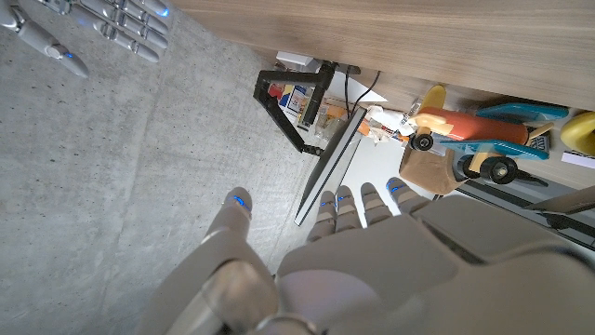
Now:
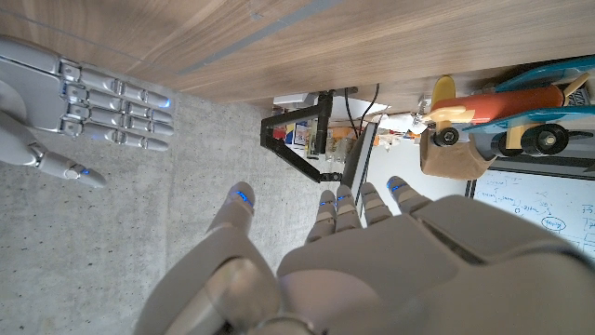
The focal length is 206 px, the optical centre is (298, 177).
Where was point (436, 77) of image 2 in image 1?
[432, 83]
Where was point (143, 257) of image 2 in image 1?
[110, 171]
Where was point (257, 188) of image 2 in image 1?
[241, 141]
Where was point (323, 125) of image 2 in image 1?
[317, 95]
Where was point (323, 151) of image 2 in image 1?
[311, 121]
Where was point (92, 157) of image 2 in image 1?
[69, 49]
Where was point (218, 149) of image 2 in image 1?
[209, 87]
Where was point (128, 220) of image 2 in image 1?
[100, 129]
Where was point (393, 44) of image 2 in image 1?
[398, 33]
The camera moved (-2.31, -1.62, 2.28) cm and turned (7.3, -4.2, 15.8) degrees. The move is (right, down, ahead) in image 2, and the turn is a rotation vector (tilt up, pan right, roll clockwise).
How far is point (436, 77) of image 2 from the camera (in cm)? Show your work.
Match in image 1: (432, 83)
Lens distortion: small, but non-square pixels can throw off triangulation
Depth ≈ 49.7 cm
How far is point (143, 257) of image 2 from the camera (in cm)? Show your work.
Match in image 1: (110, 171)
Lens distortion: small, but non-square pixels can throw off triangulation
Depth ≈ 80.0 cm
